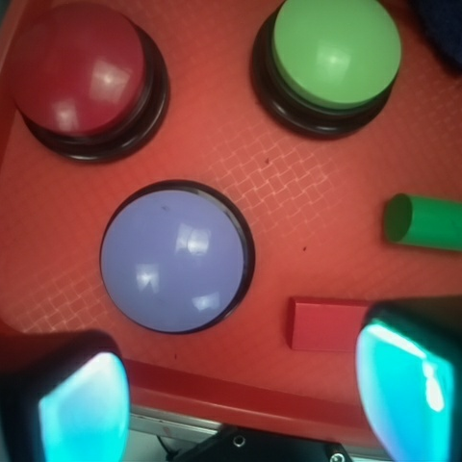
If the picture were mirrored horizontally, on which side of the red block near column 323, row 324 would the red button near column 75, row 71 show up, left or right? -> Right
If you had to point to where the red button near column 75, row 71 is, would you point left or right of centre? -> Left
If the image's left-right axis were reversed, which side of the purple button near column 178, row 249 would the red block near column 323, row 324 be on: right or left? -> Left
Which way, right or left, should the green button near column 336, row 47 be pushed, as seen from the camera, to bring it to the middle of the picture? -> Left
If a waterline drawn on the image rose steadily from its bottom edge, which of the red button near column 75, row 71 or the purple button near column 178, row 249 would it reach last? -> The red button
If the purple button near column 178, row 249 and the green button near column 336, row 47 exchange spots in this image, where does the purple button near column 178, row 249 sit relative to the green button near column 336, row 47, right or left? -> Right
